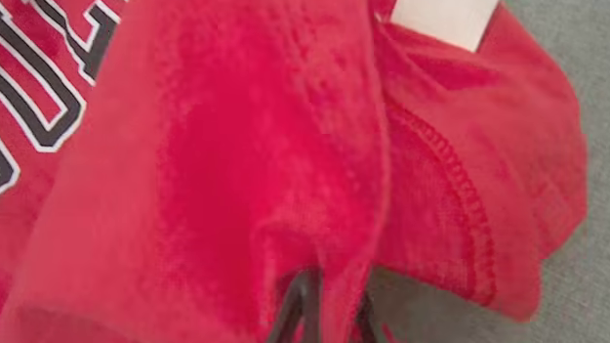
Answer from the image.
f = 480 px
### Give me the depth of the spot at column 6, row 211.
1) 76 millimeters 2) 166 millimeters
2

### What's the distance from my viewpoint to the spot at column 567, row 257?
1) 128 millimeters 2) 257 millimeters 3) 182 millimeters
1

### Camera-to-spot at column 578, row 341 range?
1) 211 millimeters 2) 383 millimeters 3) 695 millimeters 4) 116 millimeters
4

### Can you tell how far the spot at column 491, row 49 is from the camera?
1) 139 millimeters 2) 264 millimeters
1

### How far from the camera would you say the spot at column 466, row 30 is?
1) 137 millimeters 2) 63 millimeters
1

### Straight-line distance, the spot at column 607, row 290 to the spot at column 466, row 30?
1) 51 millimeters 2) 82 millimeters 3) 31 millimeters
2

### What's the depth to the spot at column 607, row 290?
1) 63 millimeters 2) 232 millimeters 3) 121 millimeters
3

